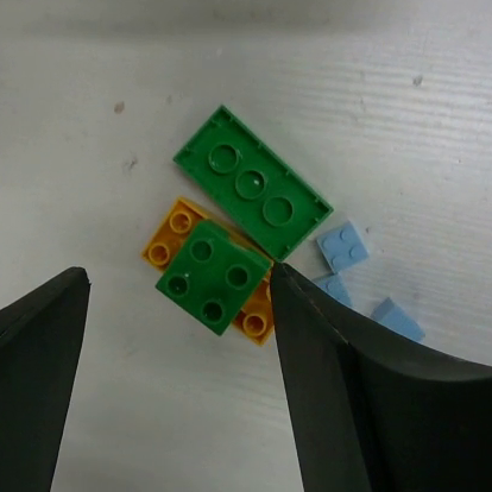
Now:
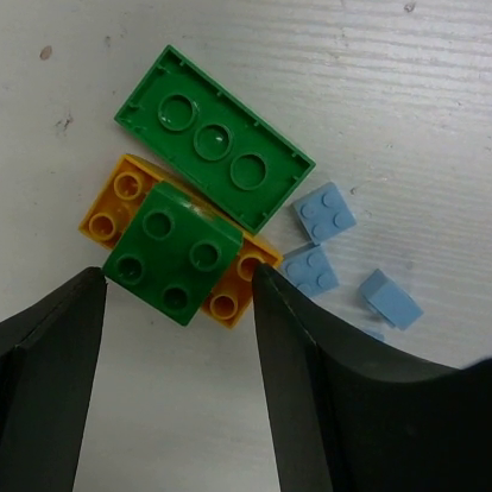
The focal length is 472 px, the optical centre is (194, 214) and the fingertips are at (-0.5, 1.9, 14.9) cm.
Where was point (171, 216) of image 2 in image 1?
[211, 244]
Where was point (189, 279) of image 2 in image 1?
[224, 296]
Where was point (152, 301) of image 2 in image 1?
[194, 312]
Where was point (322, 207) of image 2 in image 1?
[340, 241]
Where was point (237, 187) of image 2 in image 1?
[267, 223]
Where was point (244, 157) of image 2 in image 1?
[275, 199]
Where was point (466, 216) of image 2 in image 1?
[466, 256]
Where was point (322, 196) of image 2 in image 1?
[340, 232]
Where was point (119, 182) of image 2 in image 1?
[174, 219]
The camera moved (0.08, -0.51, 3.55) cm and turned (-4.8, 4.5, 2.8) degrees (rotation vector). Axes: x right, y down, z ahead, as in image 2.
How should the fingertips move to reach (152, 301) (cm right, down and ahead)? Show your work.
In image 1: (194, 312)
Lens distortion: small
Without the rotation = (194, 312) rotated by (4.8, -4.5, -2.8) degrees = (161, 272)
Parallax in y = 272 - 301 = -29 px
Pixels from centre = 272 - 214 = 58 px
Depth = (focal length * move down - pixels from centre * move ahead) / parallax = (472 * (-0.51) - 58 * 3.55) / (-29) = (-240.72 - 205.9) / (-29) = -446.62 / (-29) = 15.4 cm
Right of the camera = (x - centre x) * depth / focal length = (152 - 194) * 15.4 / 472 = -1.4 cm
Down from the camera = (y - centre y) * depth / focal length = (301 - 214) * 15.4 / 472 = 2.8 cm
From the fingertips = (right, down, depth) - fingertips = (-1.4, 2.8, 15.4) - (-0.5, 1.9, 14.9) = (-0.9, 0.9, 0.5) cm
Between the fingers? yes
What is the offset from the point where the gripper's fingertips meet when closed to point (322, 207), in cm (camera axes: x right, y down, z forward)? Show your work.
In image 1: (340, 241)
Lens distortion: small
Without the rotation = (340, 241) rotated by (4.8, -4.5, -2.8) degrees = (300, 195)
Parallax in x = 300 - 322 = -22 px
Pixels from centre = 300 - 194 = 106 px
Depth = (focal length * move right - pixels from centre * move ahead) / parallax = (472 * 0.08 - 106 * 3.55) / (-22) = (37.76 - 376.3) / (-22) = -338.54 / (-22) = 15.4 cm
Right of the camera = (x - centre x) * depth / focal length = (322 - 194) * 15.4 / 472 = 4.2 cm
Down from the camera = (y - centre y) * depth / focal length = (207 - 214) * 15.4 / 472 = -0.2 cm
From the fingertips = (right, down, depth) - fingertips = (4.2, -0.2, 15.4) - (-0.5, 1.9, 14.9) = (4.7, -2.1, 0.5) cm
Between the fingers? no
